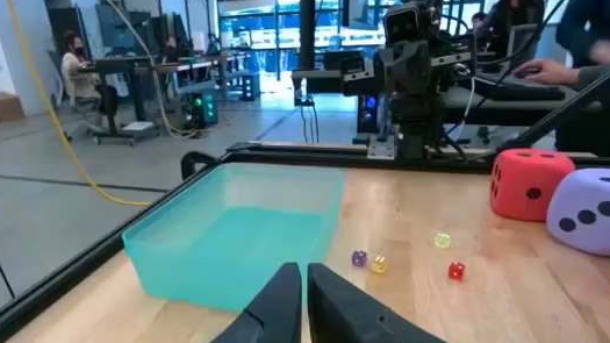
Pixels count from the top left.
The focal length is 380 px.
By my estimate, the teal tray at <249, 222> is 53 cm from the camera.
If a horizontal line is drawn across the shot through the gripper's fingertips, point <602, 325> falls below it.
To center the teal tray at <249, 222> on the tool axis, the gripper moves 4 cm to the left and 14 cm down.
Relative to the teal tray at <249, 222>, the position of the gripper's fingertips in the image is lower.
